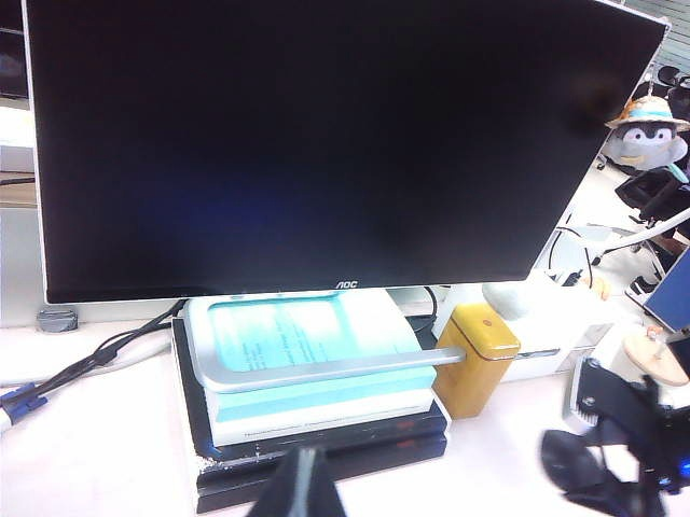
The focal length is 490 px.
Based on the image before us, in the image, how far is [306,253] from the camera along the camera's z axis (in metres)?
0.468

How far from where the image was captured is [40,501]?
1.446 feet

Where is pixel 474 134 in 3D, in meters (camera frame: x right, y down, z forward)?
(0.112, -0.117, 0.454)

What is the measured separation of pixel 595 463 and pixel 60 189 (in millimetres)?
493

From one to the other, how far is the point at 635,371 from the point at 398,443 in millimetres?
431

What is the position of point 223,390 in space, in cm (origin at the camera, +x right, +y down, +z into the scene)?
(-12.5, 12.5, 46.9)

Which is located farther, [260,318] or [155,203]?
[260,318]

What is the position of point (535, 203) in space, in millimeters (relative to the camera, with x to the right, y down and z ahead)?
(201, -63, 546)

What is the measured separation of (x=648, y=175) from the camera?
119.08 inches

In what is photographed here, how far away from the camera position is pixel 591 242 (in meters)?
0.790

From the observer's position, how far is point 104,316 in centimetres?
63.1

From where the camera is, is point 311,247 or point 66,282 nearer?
point 66,282

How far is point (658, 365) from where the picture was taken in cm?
75.5

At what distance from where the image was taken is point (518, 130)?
1.546 ft

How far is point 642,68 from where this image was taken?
18.97 inches

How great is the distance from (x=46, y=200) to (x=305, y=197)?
0.631 feet

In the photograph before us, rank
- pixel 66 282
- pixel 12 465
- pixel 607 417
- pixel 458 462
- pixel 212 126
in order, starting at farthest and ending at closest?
pixel 458 462 > pixel 12 465 > pixel 607 417 > pixel 66 282 > pixel 212 126

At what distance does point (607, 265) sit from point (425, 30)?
3.179 metres

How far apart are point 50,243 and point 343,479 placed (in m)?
0.375

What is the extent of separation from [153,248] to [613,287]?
9.937 ft

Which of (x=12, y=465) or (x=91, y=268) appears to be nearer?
(x=91, y=268)

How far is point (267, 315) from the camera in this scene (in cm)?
57.6

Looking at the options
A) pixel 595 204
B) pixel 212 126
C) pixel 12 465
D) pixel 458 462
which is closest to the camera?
pixel 212 126
